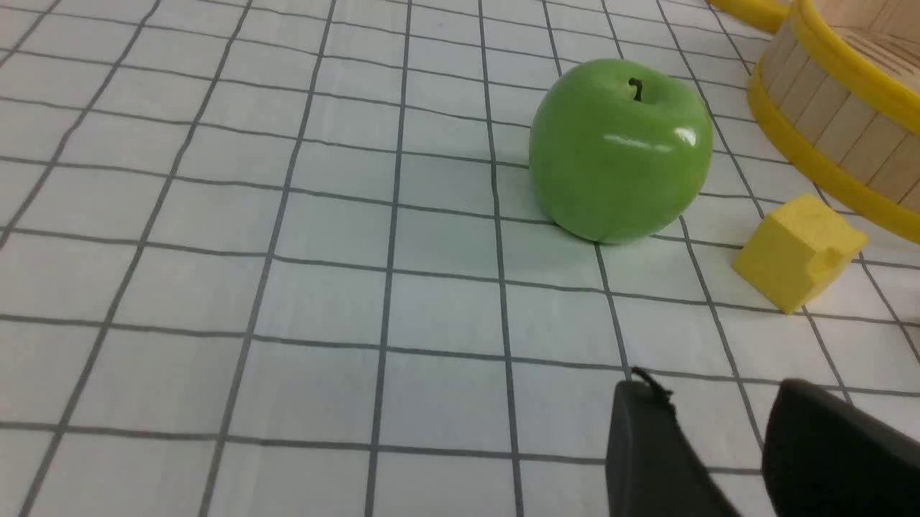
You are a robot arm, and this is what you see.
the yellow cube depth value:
28.6 cm
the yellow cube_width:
4.1 cm
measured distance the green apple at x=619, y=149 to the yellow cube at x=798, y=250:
9.5 cm
